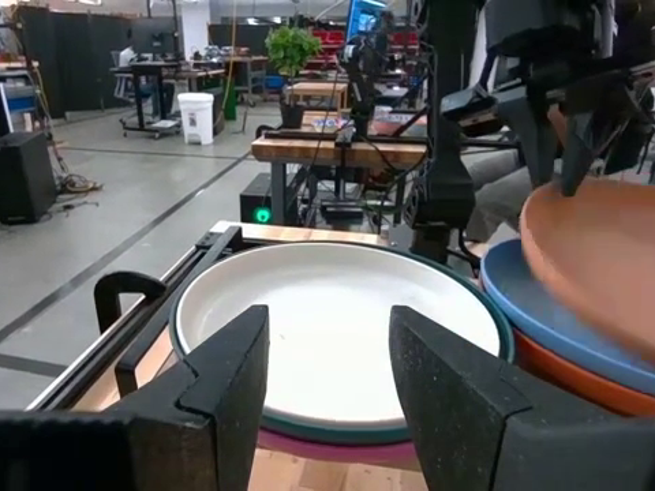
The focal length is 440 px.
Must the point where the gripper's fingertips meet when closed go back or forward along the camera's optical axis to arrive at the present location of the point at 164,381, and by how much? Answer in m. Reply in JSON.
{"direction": "back", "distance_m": 0.044}

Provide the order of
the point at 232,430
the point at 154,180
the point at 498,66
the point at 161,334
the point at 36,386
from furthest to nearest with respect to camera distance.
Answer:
the point at 154,180
the point at 36,386
the point at 498,66
the point at 161,334
the point at 232,430

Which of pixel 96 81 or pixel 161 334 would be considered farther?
pixel 96 81

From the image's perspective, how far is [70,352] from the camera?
5.535 feet

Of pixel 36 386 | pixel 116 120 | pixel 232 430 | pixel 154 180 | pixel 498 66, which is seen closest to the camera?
pixel 232 430

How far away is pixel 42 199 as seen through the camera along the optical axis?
9.960 ft

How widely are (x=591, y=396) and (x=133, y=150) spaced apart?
17.236 ft

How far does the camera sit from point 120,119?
5.425 metres

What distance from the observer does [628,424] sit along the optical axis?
0.043 metres

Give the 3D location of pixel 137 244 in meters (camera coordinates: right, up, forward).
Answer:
(-1.170, 0.004, 2.629)

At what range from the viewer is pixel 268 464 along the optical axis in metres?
0.374

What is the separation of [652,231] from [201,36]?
5783 mm

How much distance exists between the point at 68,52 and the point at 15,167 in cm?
310.3

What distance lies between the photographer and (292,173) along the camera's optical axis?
6.375 ft

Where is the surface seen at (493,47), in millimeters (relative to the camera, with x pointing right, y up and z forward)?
(118, 142, 325)

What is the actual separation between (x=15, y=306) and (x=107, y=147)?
11.069 ft

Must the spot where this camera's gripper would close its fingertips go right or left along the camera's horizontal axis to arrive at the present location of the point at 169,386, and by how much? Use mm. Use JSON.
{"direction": "left", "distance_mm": 25}

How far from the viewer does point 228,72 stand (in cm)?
536.0

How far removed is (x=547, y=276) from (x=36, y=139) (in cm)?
361.3

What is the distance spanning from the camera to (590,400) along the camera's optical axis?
234 mm

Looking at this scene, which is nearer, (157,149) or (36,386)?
(36,386)

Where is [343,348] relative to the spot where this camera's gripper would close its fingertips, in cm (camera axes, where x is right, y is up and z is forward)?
(0.7, -4.4, 16.6)

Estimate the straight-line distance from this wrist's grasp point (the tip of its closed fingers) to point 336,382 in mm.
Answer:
141

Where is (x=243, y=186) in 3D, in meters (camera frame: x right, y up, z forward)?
(-0.724, 0.507, 3.749)

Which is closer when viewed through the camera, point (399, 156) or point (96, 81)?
point (399, 156)

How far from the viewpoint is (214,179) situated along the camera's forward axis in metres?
3.899

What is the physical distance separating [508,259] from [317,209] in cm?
183.4
